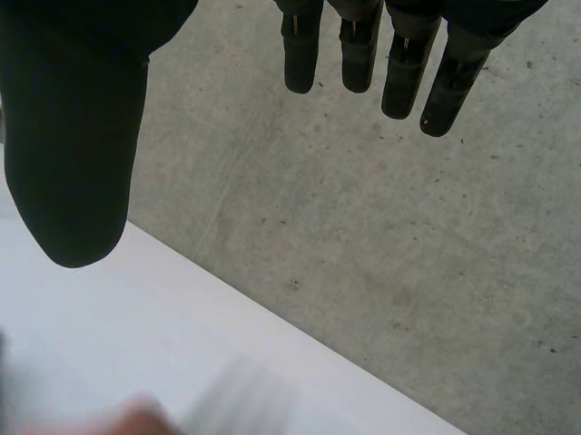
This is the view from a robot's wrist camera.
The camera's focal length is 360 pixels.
I'd like to know the distance between the point at (541, 79) and the point at (225, 100).
[1] 0.141 meters [2] 0.542 meters [3] 0.276 meters [4] 1.062 meters

2

I'd like to know the distance between the point at (421, 86) and the point at (53, 420).
[1] 0.182 meters [2] 0.664 meters [3] 0.280 meters [4] 0.431 meters

2

I'd like to know the distance between the point at (540, 57) and the point at (569, 308).
[1] 0.216 meters [2] 0.411 meters [3] 0.781 meters [4] 0.114 meters

2

